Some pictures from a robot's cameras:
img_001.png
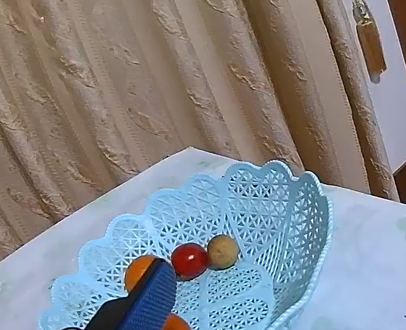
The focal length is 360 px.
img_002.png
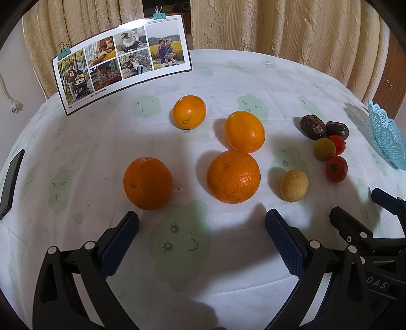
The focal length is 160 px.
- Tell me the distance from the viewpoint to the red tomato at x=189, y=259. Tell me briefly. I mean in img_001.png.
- Around 27.2 cm.
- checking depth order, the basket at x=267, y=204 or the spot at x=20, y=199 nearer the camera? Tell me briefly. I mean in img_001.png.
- The basket at x=267, y=204 is in front.
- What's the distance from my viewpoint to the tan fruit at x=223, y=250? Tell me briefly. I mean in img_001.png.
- Depth: 26.3 cm.
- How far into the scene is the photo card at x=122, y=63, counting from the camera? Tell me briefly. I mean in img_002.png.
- Somewhere near 22.9 cm.
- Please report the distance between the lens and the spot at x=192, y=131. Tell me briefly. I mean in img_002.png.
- The camera is 17.0 cm from the spot at x=192, y=131.
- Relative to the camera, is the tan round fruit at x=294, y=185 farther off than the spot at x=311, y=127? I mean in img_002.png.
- No
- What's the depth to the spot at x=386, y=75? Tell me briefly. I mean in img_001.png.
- Around 118.2 cm.
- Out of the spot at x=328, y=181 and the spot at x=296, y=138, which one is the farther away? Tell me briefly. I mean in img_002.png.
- The spot at x=296, y=138, it's more distant.
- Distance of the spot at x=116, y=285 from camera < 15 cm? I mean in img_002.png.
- Yes
